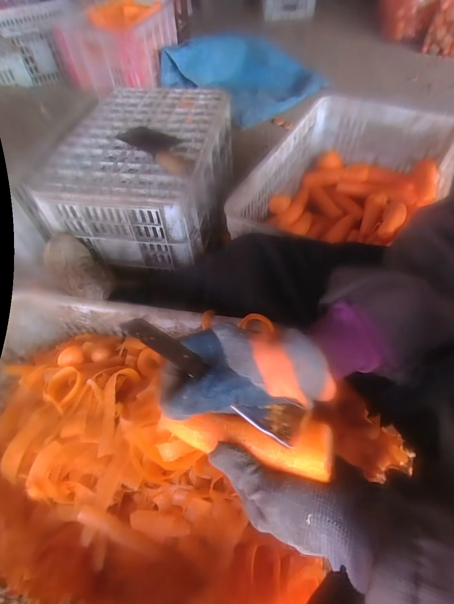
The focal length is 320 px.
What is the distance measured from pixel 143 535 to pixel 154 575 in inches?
1.54

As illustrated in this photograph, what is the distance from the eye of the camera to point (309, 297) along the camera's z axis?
0.41 metres

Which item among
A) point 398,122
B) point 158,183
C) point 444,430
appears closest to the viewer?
point 444,430

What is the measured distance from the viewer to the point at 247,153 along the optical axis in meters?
1.23

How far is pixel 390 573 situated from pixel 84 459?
0.32m

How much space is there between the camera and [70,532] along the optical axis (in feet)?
1.16

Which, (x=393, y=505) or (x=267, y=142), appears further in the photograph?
(x=267, y=142)

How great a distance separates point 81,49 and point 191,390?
159.5 centimetres

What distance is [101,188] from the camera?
0.61 meters

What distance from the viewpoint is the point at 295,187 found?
84.7 cm

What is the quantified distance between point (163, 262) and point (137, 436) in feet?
1.37

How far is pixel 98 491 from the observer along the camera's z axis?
0.36 m

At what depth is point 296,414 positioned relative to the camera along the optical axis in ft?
0.82

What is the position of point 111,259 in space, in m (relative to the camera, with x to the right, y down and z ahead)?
(-0.269, -0.098, 0.732)

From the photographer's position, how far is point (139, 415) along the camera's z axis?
0.37 meters

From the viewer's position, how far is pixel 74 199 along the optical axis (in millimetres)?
607

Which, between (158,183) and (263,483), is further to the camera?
(158,183)

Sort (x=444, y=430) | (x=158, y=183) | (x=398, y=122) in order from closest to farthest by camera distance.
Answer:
(x=444, y=430)
(x=158, y=183)
(x=398, y=122)

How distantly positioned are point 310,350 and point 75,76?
5.601 feet

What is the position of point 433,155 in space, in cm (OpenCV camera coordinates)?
(48.9, -34.7, 74.6)

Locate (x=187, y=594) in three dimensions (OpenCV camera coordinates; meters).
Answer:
(-0.042, 0.312, 0.335)

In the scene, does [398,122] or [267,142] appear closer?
[398,122]

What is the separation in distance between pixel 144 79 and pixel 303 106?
71.0cm
